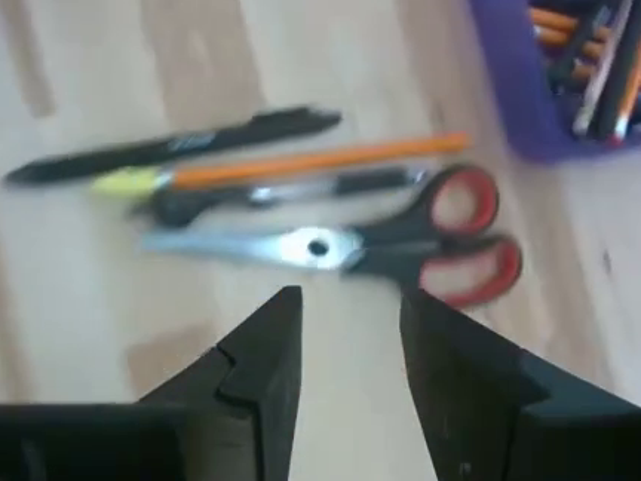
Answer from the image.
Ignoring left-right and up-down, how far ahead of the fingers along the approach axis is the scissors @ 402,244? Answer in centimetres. 12.2
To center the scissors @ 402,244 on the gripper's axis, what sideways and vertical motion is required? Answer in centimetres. right: 3.5, down: 3.7
